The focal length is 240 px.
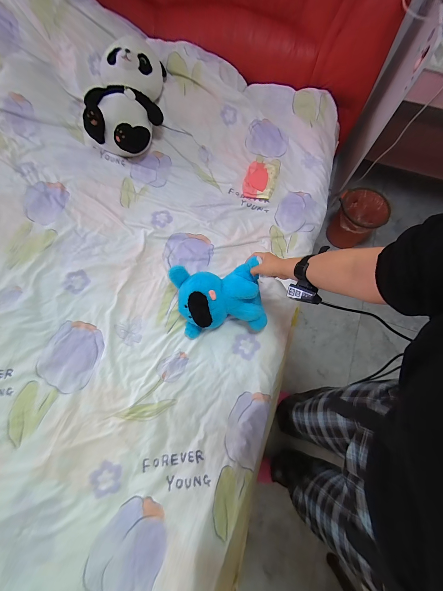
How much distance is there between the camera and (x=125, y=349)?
29.70 inches

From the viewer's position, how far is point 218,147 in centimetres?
105.0

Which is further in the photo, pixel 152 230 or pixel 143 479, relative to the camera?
pixel 152 230

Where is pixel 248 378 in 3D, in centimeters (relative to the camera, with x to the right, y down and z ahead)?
(8.0, 24.9, 73.3)

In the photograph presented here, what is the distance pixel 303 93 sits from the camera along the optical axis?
104.8 cm

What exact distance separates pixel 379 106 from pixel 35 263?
193.6 centimetres

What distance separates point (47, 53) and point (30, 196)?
598mm

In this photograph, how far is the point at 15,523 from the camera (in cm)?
58.3

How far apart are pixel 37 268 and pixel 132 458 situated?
67.9 centimetres

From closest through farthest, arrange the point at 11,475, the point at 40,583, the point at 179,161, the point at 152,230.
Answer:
the point at 40,583 → the point at 11,475 → the point at 152,230 → the point at 179,161

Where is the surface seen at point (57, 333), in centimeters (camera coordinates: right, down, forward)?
(-51.7, 12.0, 77.1)

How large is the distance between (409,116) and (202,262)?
114.3cm

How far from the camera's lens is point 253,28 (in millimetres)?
993

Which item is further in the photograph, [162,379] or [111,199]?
[111,199]

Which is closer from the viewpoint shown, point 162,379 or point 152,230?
point 162,379

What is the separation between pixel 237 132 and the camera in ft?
3.516

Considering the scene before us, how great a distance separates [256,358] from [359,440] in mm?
359

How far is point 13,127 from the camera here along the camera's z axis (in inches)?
40.03

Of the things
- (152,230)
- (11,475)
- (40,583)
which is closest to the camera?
(40,583)

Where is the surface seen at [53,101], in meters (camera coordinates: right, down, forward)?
(-0.706, -0.817, 1.030)

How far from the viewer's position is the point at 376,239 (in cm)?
139.5

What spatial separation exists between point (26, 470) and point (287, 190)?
1209 mm

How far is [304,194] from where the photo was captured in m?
0.964
